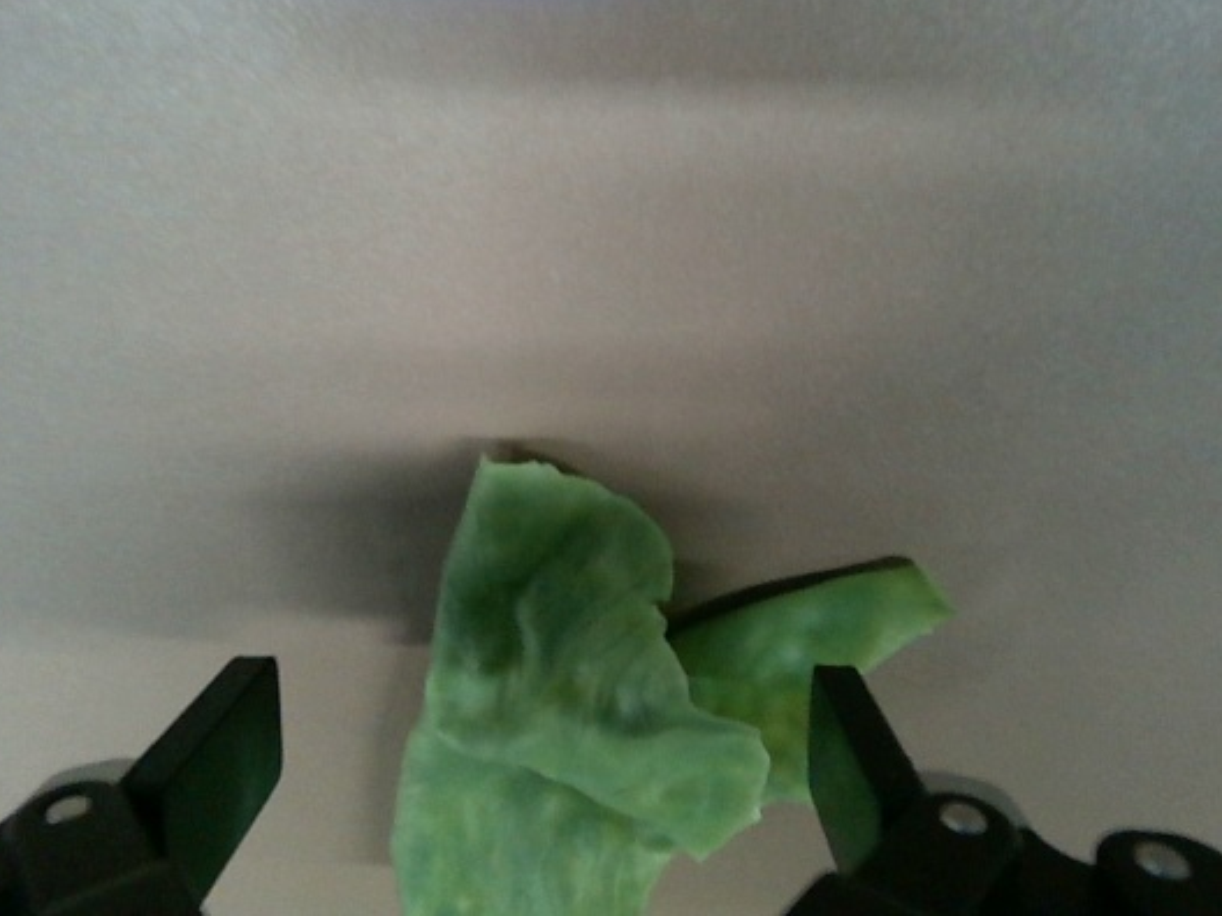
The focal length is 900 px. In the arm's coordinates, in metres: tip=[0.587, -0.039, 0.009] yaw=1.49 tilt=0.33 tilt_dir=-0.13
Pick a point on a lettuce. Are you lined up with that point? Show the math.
Lettuce: pixel (573, 708)
Where the gripper would land: (546, 709)
Offset right in the image: about 0.005 m
Offset up in the image: about 0.008 m
Image right, in the arm's axes = (cos(yaw), sin(yaw)) = (cos(1.49), sin(1.49)) = (0.081, 0.997)
Image up, in the arm's axes = (-sin(yaw), cos(yaw)) = (-0.997, 0.081)
Move = offset right * image right + offset up * image up = 0.005 * (0.081, 0.997) + 0.008 * (-0.997, 0.081) = (-0.008, 0.006) m
Target = tip + move = (0.587, -0.039) + (-0.008, 0.006) = (0.579, -0.033) m
Distance to move = sqrt((-0.008)^2 + 0.006^2) = 0.010 m
Lined up (within 0.02 m)? 0.010 < 0.02, so yes
